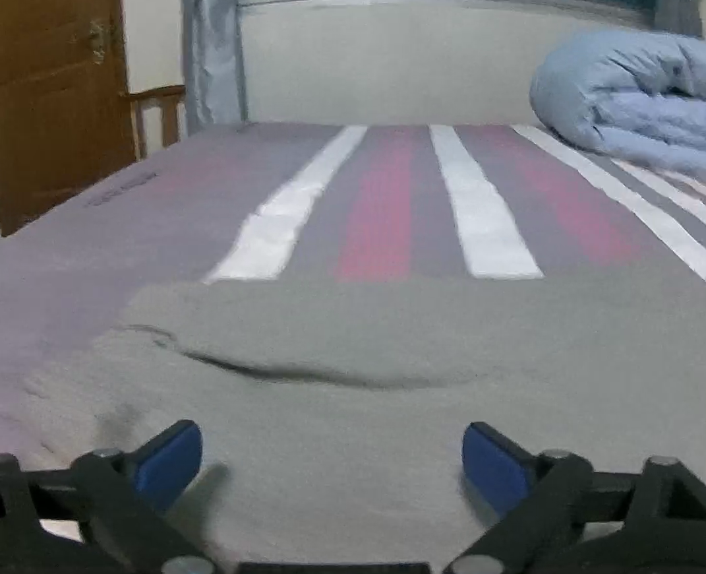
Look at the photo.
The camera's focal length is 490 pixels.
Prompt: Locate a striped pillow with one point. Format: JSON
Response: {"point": null}

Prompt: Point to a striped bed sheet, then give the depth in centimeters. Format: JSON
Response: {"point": [392, 194], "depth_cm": 54}

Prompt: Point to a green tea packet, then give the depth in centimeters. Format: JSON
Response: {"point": null, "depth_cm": null}

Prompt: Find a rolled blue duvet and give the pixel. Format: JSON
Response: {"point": [662, 108]}

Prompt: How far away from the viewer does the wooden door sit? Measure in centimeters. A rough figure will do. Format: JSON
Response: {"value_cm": 150}

